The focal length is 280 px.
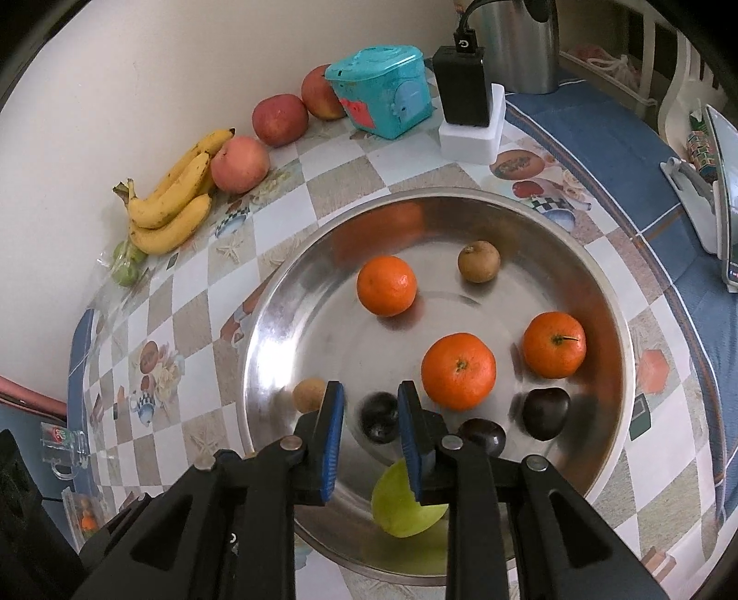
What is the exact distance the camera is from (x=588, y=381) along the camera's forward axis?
0.120m

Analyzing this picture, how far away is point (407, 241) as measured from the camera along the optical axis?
0.188 metres

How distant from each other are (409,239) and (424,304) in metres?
0.046

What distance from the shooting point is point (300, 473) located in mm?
69

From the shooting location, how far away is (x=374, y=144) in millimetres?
251

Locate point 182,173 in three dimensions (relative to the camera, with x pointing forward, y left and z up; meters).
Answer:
(0.266, 0.233, 0.182)

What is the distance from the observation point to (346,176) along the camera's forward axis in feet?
0.800

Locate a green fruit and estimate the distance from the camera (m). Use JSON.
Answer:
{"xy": [406, 503], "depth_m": 0.113}

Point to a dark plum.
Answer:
[378,417]

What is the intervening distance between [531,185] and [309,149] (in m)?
0.243

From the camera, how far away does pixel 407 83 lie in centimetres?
19.3

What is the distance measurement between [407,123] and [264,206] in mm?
170

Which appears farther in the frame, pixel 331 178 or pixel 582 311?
pixel 331 178

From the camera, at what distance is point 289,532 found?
4.8 cm

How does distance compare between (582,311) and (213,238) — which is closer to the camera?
(582,311)

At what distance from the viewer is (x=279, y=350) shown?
188 mm

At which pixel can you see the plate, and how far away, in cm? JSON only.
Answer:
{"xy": [258, 333], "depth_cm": 18.0}

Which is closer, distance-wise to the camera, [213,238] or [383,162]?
[383,162]

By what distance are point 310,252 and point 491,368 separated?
134mm

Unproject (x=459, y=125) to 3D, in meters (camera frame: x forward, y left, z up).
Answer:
(0.188, -0.077, 0.161)
